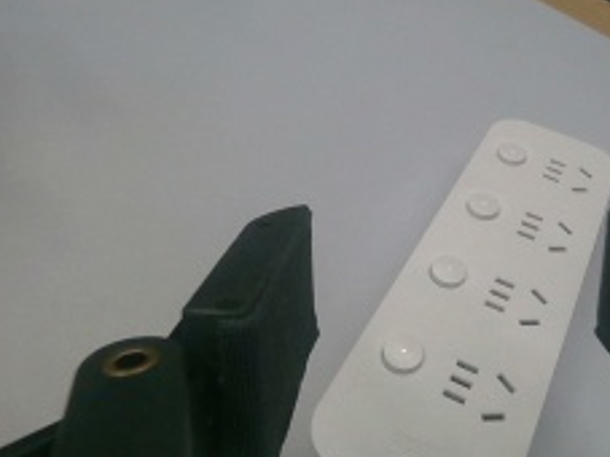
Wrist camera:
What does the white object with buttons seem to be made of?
plastic

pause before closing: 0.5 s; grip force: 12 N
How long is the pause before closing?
0.5 s

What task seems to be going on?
reaching for a power strip

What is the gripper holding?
nothing

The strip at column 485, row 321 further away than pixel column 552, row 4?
no

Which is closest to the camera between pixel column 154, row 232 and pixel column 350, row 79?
For pixel column 154, row 232 versus pixel column 350, row 79, closer to the camera is pixel column 154, row 232.

